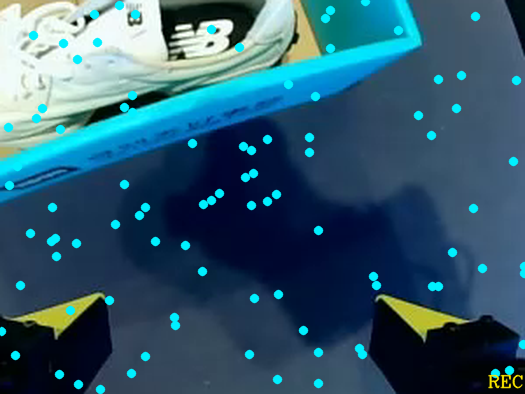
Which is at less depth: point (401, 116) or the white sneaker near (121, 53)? white sneaker near (121, 53)
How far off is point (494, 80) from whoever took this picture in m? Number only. 0.380
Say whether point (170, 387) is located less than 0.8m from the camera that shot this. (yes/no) yes
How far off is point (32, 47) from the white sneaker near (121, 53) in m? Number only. 0.076
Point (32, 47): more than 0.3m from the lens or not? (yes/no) no
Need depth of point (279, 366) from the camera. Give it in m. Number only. 0.344
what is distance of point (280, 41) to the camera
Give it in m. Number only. 0.225
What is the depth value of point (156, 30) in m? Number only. 0.195
